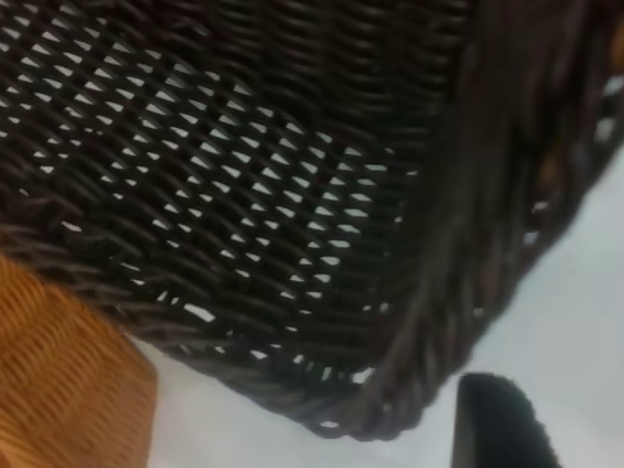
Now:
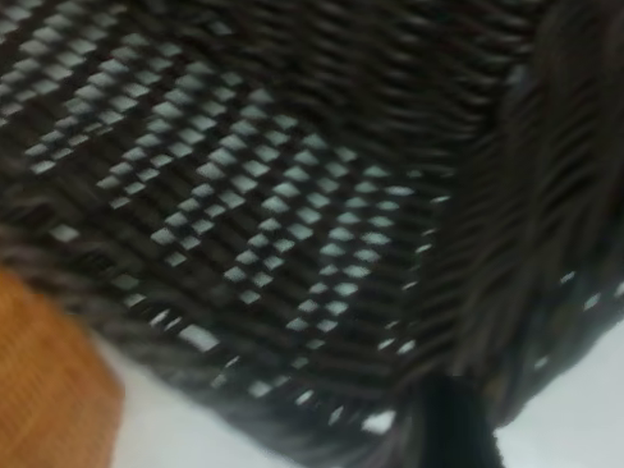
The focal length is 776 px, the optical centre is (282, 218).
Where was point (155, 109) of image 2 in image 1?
[146, 111]
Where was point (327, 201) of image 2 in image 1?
[310, 182]
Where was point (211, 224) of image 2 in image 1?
[204, 210]
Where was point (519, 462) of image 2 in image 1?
hidden
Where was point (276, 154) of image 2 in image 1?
[258, 143]
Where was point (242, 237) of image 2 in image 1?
[232, 221]
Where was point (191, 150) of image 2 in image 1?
[179, 145]
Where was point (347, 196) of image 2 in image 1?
[328, 176]
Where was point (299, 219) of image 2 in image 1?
[286, 200]
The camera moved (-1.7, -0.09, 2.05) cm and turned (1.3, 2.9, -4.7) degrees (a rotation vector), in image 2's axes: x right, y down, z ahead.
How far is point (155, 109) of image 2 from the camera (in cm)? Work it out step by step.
In image 1: (146, 111)
Lens distortion: small
Without the rotation = (146, 111) rotated by (-1.3, -2.9, 4.7) degrees = (114, 115)
Shift in x = 114 - 155 = -41 px
Pixels from centre = 114 - 282 = -168 px
Depth = (focal length × move right - pixels from centre × move ahead) / shift = (776 × (-1.7) - (-168) × 2.05) / (-41) = (-1319.2 - (-344.4)) / (-41) = -974.8 / (-41) = 23.8 cm
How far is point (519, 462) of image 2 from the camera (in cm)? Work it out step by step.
In image 1: hidden, so can't triangulate
Estimated depth ≈ 28.7 cm
